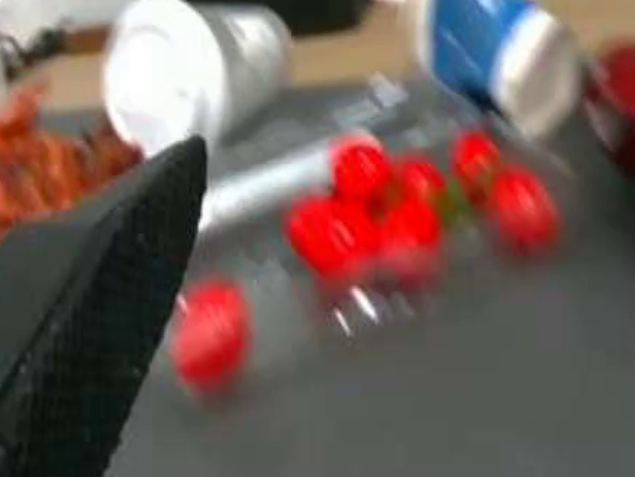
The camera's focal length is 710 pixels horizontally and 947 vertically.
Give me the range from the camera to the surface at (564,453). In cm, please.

Approx. 22.5 cm

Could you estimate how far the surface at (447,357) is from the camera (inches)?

Approx. 10.9 in

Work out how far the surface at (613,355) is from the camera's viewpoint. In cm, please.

Approx. 25.4 cm

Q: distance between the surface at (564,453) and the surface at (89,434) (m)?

Approx. 0.173 m

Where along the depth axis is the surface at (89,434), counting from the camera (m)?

Approx. 0.094 m

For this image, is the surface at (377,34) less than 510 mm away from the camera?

No

